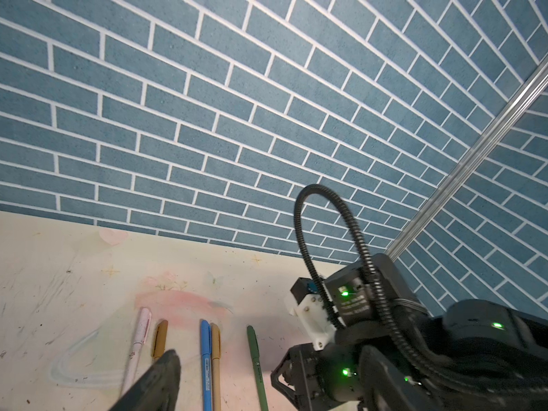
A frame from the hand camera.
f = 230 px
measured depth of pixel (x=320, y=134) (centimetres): 54
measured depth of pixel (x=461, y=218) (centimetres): 69
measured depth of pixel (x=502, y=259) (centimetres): 60
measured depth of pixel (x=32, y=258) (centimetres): 38
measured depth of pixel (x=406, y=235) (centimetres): 80
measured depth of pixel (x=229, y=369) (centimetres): 37
